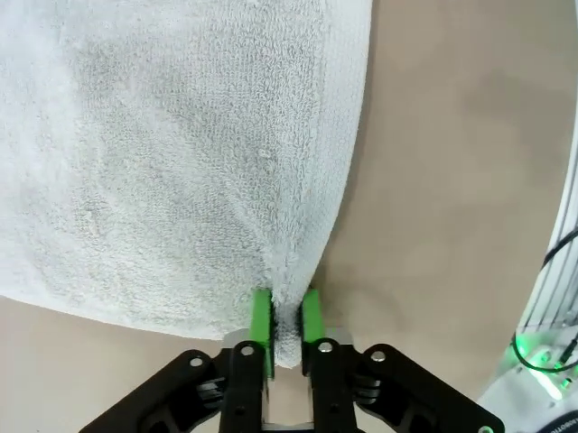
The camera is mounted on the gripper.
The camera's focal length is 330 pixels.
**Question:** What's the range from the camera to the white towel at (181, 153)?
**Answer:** 12.7 centimetres.

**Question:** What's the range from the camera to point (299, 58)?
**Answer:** 11.5 centimetres.

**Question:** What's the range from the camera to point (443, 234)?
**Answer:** 14.4 centimetres.

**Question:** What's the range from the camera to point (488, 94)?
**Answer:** 12.1 centimetres.

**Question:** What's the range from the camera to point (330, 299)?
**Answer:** 15.6 centimetres.

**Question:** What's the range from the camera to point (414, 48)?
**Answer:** 11.6 centimetres.

